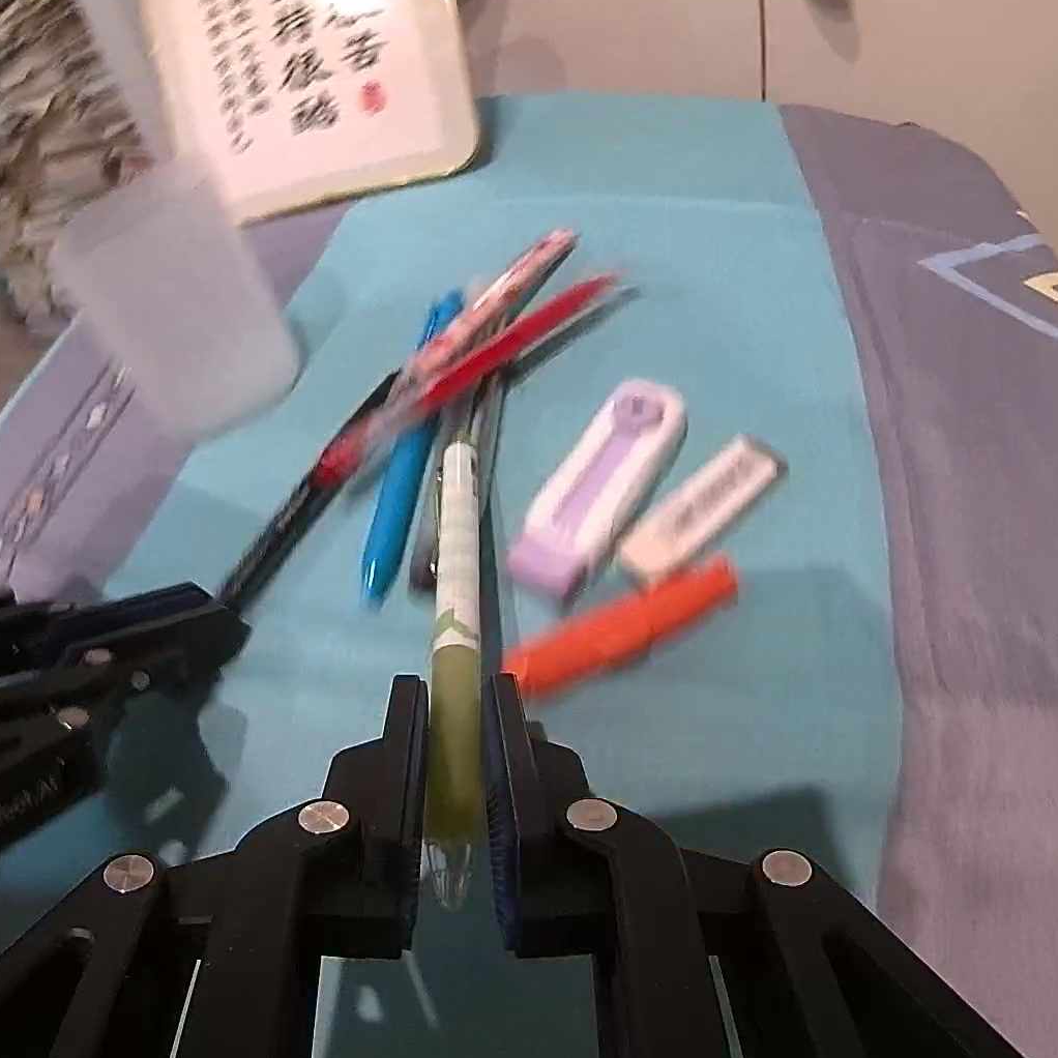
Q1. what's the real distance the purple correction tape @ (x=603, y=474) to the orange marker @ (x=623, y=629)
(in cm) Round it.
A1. About 5 centimeters.

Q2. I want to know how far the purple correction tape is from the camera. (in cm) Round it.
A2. About 18 centimeters.

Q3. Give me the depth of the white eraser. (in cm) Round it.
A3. About 17 centimeters.

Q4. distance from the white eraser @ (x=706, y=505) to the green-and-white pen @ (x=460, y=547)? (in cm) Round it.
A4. About 7 centimeters.

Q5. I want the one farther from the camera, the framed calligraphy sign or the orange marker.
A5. The framed calligraphy sign.

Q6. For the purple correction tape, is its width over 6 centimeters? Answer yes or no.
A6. No.

